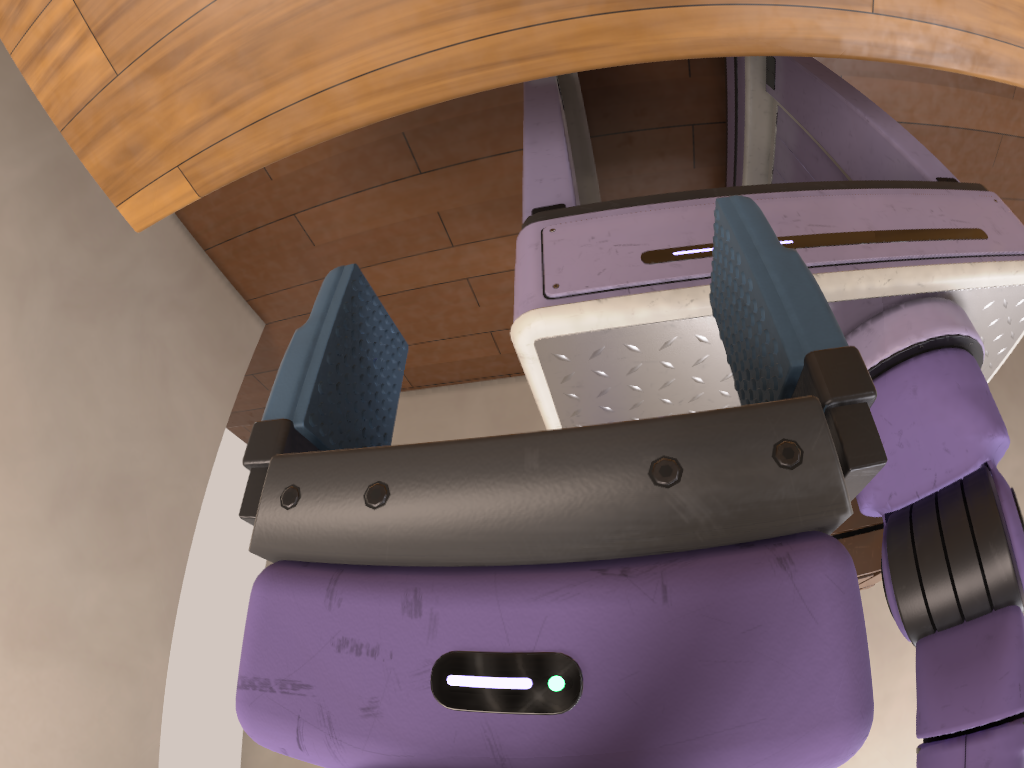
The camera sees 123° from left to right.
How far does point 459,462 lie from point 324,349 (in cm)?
5.4

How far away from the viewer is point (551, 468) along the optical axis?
66 mm

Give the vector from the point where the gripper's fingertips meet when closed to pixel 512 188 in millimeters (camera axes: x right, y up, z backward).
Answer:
(-7, 524, -1141)

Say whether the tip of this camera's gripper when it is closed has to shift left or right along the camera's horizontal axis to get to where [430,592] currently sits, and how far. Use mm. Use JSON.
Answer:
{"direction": "left", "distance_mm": 19}

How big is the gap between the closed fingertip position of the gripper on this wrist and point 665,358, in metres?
0.267

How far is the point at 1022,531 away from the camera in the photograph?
0.603ft

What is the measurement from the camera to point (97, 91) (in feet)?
1.037

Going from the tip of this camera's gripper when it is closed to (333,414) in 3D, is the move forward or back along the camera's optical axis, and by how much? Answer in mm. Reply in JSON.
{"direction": "back", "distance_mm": 24}

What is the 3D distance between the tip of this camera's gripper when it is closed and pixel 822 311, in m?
0.074

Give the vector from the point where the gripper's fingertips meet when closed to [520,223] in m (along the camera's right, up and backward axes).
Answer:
(0.017, 0.452, -1.243)

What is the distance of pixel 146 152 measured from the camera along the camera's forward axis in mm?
396

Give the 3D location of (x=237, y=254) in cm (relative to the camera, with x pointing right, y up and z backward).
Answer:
(-96.8, 45.7, -144.4)

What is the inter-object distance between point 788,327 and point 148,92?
59.5cm

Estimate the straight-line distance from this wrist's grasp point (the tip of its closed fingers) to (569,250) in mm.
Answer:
262

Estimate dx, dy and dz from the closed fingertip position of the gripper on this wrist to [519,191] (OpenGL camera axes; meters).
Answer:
(0.013, 0.518, -1.149)

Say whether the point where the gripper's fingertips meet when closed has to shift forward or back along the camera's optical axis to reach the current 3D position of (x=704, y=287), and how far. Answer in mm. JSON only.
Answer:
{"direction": "forward", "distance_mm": 191}

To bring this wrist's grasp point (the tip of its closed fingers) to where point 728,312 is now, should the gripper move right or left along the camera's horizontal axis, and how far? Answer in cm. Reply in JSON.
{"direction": "right", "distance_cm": 4.7}

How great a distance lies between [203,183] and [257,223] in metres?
1.052

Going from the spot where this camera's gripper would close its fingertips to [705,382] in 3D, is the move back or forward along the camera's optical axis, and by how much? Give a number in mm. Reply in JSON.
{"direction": "forward", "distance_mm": 266}

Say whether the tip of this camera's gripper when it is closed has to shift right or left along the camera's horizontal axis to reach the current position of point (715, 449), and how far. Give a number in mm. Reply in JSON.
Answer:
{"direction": "right", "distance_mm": 20}
